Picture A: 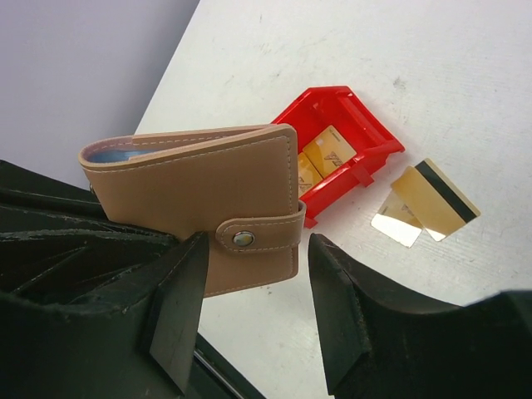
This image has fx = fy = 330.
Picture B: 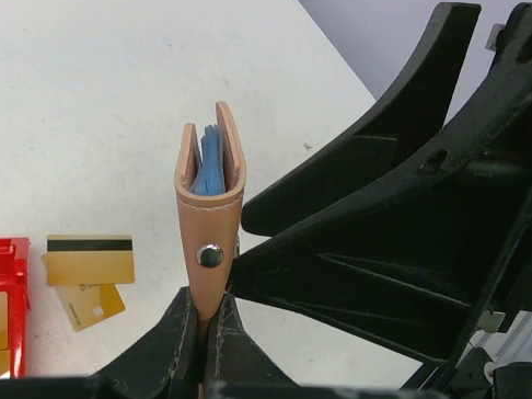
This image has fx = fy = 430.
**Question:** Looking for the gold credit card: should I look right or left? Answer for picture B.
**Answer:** Left.

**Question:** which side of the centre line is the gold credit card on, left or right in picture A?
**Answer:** Right.

